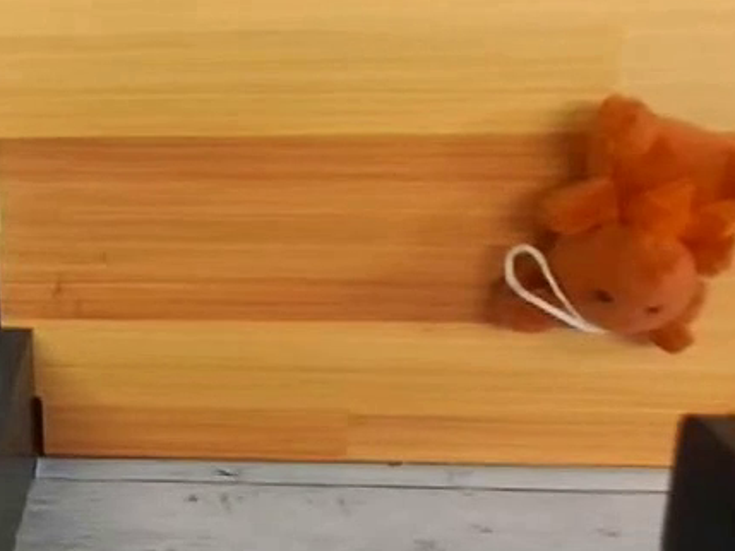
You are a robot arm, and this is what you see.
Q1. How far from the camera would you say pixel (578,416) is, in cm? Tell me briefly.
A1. 41.2 cm, roughly.

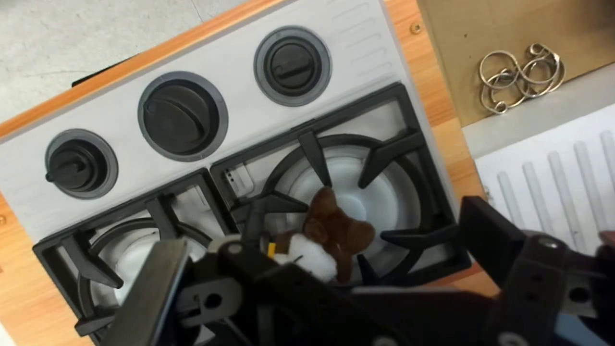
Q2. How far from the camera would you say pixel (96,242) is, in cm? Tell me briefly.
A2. 23.5 cm, roughly.

